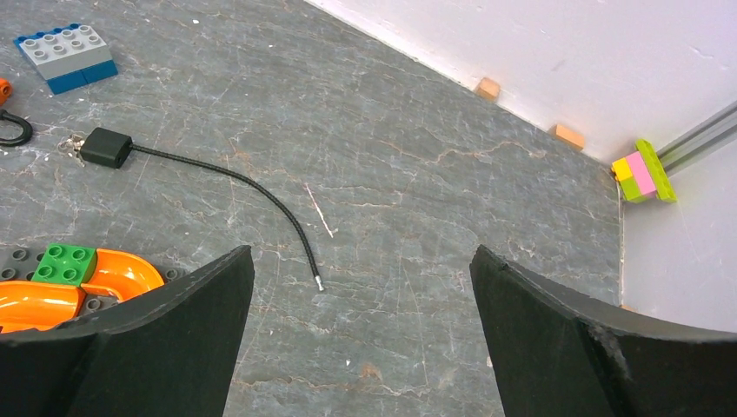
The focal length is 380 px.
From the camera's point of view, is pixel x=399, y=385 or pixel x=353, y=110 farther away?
pixel x=353, y=110

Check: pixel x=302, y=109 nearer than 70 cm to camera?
yes

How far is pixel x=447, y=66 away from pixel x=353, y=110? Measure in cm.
20

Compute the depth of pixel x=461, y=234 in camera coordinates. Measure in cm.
44

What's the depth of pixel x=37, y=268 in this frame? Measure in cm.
27

